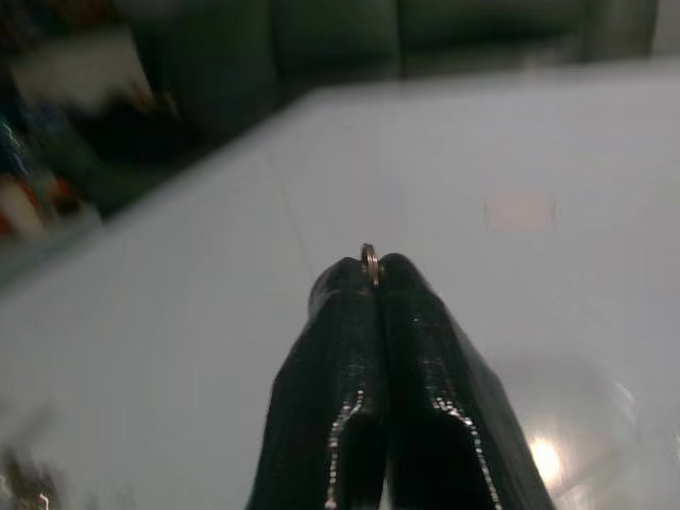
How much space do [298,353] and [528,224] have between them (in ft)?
0.778

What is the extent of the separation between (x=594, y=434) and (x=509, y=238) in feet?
0.421

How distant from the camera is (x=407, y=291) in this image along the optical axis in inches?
3.02

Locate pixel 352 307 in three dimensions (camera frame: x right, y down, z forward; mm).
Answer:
(2, 10, 72)

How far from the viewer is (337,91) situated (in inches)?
36.42

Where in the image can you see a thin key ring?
[369, 258]

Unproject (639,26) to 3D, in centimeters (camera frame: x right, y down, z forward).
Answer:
(69.8, -52.2, 99.8)

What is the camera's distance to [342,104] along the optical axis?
853mm

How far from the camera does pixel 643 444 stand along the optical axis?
0.484 ft

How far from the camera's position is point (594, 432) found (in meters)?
0.154

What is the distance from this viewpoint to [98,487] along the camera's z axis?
6.86 inches

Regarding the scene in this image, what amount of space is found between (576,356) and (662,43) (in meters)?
1.033

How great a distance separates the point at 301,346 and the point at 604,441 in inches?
5.48

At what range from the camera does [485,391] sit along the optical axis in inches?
2.40

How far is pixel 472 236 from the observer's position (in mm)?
268
